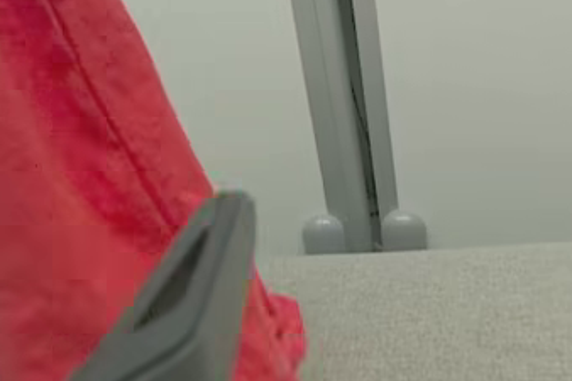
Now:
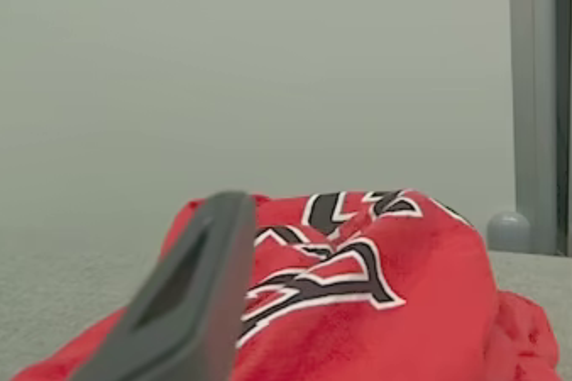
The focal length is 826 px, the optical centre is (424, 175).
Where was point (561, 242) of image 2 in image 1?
[376, 239]
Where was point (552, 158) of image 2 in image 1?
[356, 157]
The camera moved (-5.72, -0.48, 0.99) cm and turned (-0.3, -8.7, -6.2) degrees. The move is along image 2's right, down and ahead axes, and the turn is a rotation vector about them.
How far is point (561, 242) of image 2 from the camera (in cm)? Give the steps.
Same point in image 1: (376, 239)
Lens distortion: small
Without the rotation = (376, 239) rotated by (0.3, 8.7, 6.2) degrees = (495, 236)
Disparity in x = 495 − 561 = -66 px
Pixels from centre = 495 − 424 = 71 px
Depth = (focal length × move right − pixels from centre × move ahead) / disparity = (826 × (-5.72) − 71 × 0.99) / (-66) = (-4724.72 − 70.29) / (-66) = -4795.01 / (-66) = 72.7 cm
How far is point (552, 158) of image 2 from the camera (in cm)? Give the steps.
Same point in image 1: (356, 157)
Lens distortion: small
Without the rotation = (356, 157) rotated by (0.3, 8.7, 6.2) degrees = (484, 152)
Disparity in x = 484 − 552 = -68 px
Pixels from centre = 484 − 424 = 60 px
Depth = (focal length × move right − pixels from centre × move ahead) / disparity = (826 × (-5.72) − 60 × 0.99) / (-68) = (-4724.72 − 59.4) / (-68) = -4784.12 / (-68) = 70.4 cm
